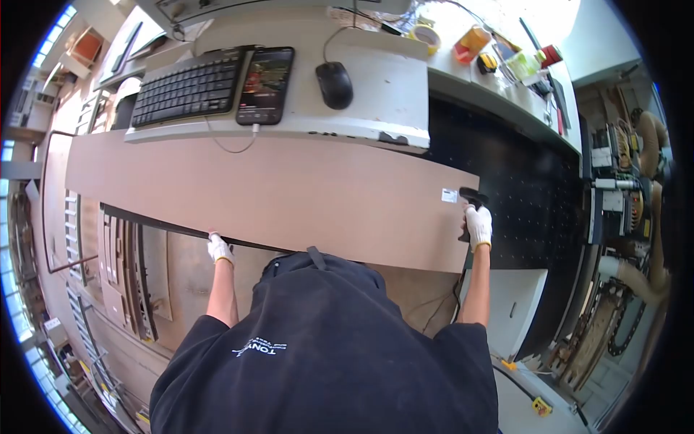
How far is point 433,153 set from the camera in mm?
670

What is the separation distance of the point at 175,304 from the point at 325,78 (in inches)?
84.78

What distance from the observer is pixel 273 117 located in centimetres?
31.5

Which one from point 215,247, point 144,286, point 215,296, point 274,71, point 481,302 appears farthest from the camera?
point 144,286

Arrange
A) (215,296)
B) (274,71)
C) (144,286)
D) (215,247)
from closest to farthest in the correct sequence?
(274,71)
(215,296)
(215,247)
(144,286)

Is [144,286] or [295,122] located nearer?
[295,122]

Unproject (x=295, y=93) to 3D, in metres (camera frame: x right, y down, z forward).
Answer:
(-0.074, -0.211, 0.337)

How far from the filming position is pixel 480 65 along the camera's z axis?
0.459 m

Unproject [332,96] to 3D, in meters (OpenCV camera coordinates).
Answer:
(-0.010, -0.191, 0.316)

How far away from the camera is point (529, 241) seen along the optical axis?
0.716 meters

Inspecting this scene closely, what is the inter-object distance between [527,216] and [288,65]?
1.025 meters

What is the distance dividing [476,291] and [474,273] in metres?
0.048

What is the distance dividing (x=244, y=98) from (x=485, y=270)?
623 mm

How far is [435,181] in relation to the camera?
0.667 meters

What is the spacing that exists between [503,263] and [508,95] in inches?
25.34

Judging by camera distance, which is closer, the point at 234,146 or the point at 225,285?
the point at 234,146

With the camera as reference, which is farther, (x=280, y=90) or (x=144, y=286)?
(x=144, y=286)

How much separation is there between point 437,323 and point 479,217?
57.27 inches

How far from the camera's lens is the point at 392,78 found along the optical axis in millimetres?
330

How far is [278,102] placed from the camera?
316 mm

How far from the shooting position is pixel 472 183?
0.658 m

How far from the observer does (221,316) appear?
0.413 m

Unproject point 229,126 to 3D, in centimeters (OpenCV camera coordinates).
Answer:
(-17.8, -14.9, 31.3)
